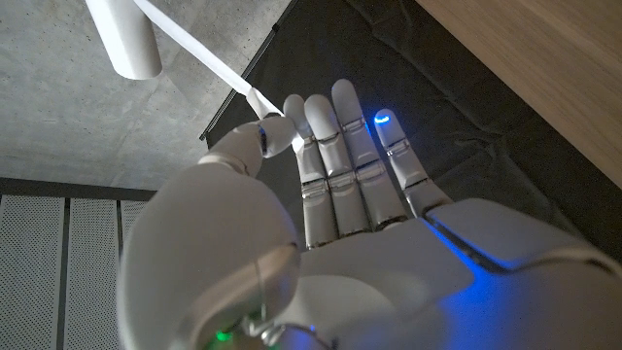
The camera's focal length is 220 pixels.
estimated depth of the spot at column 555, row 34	25 cm
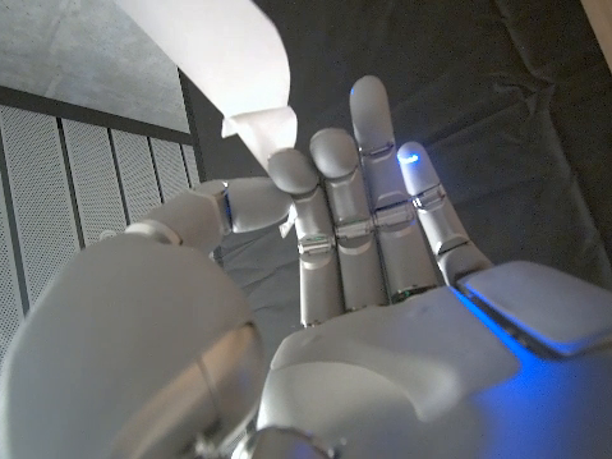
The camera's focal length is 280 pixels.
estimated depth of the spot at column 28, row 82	109 cm
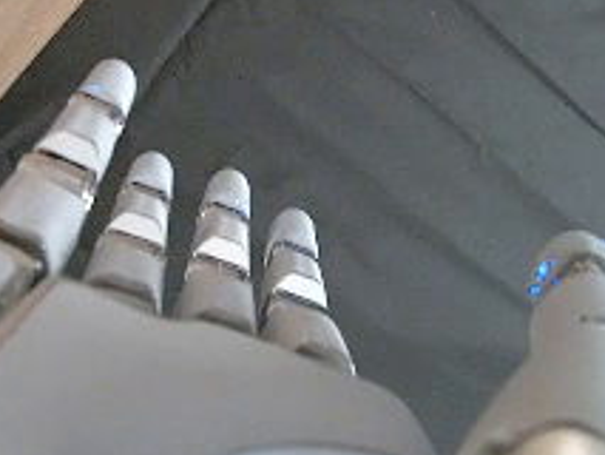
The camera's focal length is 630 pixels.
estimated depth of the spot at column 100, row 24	50 cm
